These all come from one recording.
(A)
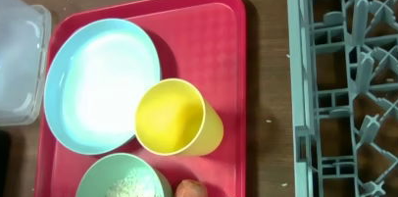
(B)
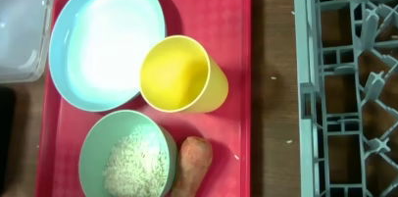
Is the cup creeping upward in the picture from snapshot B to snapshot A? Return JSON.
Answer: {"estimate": "no"}
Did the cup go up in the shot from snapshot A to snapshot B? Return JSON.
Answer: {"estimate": "yes"}
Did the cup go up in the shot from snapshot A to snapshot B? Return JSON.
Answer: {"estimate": "yes"}
